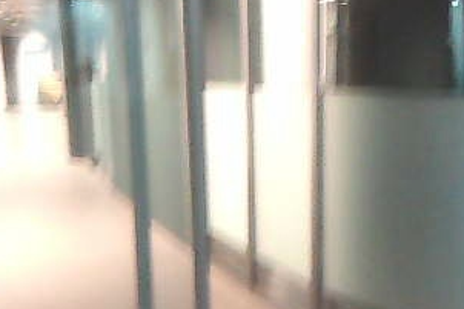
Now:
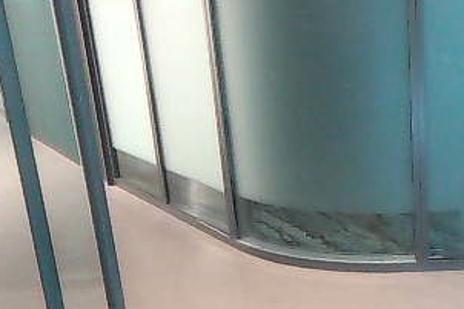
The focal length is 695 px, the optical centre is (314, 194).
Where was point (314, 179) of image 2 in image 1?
[400, 280]
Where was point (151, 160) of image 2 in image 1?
[243, 246]
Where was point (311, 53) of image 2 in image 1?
[409, 157]
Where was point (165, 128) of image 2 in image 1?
[260, 217]
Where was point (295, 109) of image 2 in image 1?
[388, 210]
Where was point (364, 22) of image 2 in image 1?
out of view
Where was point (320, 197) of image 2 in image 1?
[405, 299]
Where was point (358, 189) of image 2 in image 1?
[445, 296]
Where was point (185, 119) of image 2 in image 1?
[279, 207]
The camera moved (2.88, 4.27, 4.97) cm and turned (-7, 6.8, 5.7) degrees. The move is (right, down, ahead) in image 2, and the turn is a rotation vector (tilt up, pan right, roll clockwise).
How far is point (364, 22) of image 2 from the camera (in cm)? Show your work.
Match in image 1: out of view, so can't triangulate
Depth ≈ 261.6 cm
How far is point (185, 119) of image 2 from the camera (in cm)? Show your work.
Match in image 1: (279, 207)
Lens distortion: small
With the camera's turn undone = (279, 207) rotated by (7, -6.8, -5.7) degrees = (192, 129)
Shift in y = 129 − 119 = 10 px
Pixels from centre = 129 − 194 = -65 px
Depth = (focal length × move down − pixels from centre × move ahead) ÷ shift = (695 × 4.27 − (-65) × 4.97) ÷ 10 = (2967.65 − (-323.05)) ÷ 10 = 3290.7 ÷ 10 = 329.1 cm
